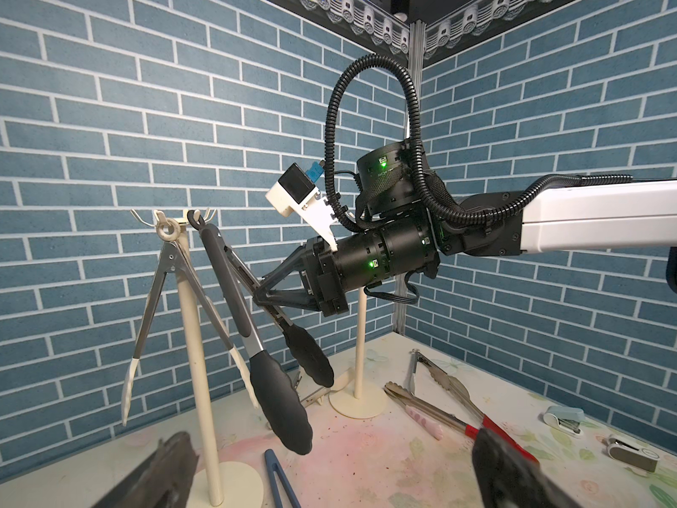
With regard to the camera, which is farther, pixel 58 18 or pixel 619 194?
pixel 58 18

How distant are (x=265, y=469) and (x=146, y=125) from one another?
2.055ft

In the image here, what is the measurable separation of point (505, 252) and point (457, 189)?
0.690 m

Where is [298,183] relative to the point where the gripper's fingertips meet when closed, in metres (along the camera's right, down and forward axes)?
(-0.036, -0.117, 0.179)

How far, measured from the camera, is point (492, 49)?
798 mm

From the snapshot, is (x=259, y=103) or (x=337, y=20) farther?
(x=337, y=20)

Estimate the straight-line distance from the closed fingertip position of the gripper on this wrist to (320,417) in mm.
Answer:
568

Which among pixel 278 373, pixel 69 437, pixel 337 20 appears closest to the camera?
pixel 278 373

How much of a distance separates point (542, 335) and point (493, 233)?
66.7 centimetres

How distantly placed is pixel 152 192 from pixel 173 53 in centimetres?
24.8

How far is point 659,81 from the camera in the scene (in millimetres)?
580

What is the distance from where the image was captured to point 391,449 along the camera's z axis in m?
0.518

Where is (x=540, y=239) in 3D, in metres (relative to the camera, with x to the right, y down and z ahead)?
(0.184, -0.011, 0.264)

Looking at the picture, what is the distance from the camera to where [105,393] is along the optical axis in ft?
1.813

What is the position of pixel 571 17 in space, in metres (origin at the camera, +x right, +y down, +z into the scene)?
(0.514, -0.487, 0.673)

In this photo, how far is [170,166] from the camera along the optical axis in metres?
0.575

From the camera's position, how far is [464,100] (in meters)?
0.861

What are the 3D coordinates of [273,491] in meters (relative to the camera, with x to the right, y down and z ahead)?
(-0.103, 0.353, 0.427)

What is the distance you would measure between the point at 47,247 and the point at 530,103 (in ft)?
3.501

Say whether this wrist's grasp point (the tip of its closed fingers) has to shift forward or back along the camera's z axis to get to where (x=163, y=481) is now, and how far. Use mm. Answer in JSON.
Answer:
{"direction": "back", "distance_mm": 21}

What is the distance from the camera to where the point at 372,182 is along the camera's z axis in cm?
28.1

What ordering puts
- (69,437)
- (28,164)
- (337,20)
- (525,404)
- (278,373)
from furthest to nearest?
(337,20)
(525,404)
(69,437)
(28,164)
(278,373)

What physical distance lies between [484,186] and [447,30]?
442 millimetres

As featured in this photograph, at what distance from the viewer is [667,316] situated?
1.910ft

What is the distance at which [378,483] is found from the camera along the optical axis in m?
0.452

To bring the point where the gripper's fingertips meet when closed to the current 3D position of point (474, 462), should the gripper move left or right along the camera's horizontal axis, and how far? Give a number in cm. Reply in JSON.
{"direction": "right", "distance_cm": 4.6}
